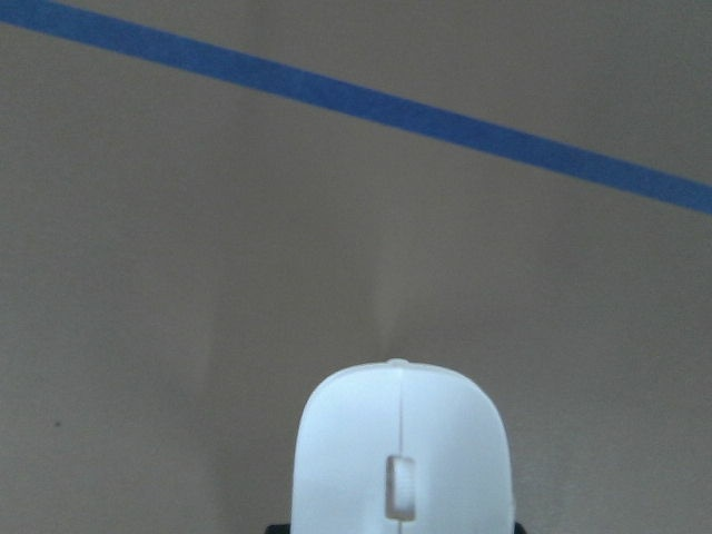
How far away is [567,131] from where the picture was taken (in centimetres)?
18.8

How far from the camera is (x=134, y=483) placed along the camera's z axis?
0.586 ft

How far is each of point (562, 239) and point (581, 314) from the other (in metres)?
0.029

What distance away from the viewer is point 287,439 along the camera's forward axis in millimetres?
184

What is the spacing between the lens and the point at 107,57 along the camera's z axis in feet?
0.544

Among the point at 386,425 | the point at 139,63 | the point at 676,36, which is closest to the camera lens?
the point at 386,425

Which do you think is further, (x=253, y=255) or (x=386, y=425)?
(x=253, y=255)

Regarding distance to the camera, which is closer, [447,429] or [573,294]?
[447,429]

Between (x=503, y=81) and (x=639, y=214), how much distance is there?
0.236 ft

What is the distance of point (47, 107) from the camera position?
16.5 centimetres

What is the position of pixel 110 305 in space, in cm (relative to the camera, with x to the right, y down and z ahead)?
(-8.2, 1.2, 17.3)

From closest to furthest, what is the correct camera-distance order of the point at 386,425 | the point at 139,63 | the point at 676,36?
the point at 386,425 → the point at 139,63 → the point at 676,36

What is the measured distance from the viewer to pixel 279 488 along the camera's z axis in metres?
0.185

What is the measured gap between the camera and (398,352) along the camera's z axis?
18.7 centimetres

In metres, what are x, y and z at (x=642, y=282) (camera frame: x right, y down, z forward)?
(0.110, 0.005, 0.197)

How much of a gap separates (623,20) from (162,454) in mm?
226

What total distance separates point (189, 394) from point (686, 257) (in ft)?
0.631

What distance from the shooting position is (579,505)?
0.202 meters

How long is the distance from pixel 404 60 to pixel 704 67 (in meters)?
0.116

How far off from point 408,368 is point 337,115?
0.091 meters

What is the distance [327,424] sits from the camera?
0.136 meters

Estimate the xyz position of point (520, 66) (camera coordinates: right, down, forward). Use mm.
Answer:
(58, -72, 184)

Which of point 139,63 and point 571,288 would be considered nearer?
point 139,63
